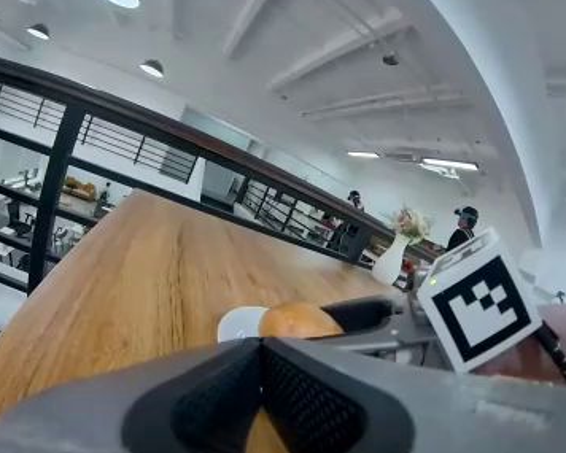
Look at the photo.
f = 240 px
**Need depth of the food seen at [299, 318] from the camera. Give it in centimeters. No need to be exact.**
Around 21 centimeters.

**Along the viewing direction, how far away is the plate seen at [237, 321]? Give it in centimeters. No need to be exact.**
Around 26 centimeters.

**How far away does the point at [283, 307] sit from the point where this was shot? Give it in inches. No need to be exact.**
Around 9 inches.

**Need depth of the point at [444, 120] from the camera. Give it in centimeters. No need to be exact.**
Around 373 centimeters.

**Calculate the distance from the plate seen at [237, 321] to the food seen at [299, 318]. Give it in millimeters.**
Around 82 millimeters.

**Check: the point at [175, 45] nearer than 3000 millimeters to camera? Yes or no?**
No.

